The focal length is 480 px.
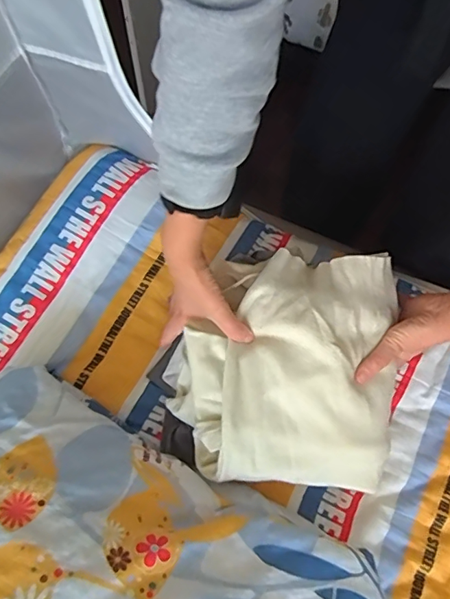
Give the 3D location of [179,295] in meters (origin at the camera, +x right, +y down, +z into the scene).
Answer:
(-0.052, -0.004, 0.549)

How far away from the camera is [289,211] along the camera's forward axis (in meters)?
0.943

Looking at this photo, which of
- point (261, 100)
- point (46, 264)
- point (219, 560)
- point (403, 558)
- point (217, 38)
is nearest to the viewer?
point (217, 38)

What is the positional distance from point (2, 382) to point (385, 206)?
2.316 feet

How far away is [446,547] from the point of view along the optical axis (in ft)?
1.984

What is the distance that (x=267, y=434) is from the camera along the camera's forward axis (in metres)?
0.525

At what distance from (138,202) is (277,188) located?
0.330 meters

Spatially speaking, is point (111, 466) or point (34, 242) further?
point (34, 242)

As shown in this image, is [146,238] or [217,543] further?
[146,238]

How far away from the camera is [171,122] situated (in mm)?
392

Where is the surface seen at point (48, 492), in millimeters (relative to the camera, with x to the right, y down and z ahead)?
(-173, 189, 470)

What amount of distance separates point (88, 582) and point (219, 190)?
1.215 feet

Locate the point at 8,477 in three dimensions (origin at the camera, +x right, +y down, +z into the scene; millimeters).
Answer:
(-215, 176, 477)

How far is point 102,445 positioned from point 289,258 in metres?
0.301

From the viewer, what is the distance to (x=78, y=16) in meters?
0.545

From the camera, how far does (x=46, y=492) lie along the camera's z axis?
471 millimetres

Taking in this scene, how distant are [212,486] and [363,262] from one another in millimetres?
314

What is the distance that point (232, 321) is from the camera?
0.542m

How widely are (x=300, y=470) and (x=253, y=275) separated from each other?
231mm

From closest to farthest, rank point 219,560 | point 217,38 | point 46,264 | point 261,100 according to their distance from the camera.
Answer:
point 217,38
point 261,100
point 219,560
point 46,264

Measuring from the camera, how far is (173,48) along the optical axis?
1.114 feet

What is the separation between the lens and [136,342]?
677mm

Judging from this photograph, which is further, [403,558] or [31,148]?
[31,148]
